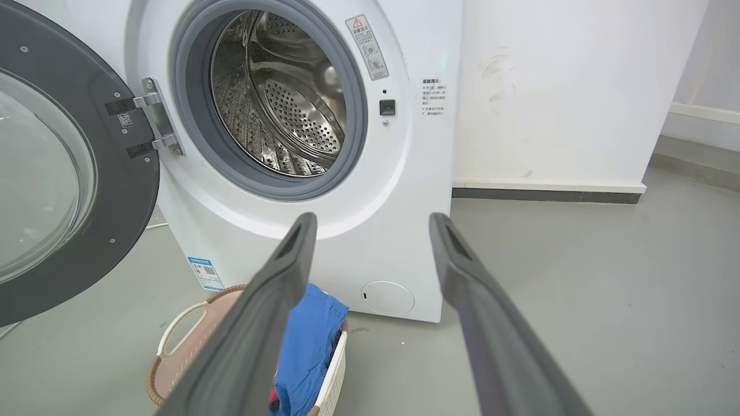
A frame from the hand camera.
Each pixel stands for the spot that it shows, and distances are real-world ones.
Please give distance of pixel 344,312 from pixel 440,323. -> 28.2 cm
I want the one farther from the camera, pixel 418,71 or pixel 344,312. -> pixel 344,312
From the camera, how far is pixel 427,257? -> 52.1 cm
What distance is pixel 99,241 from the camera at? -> 46.9 cm
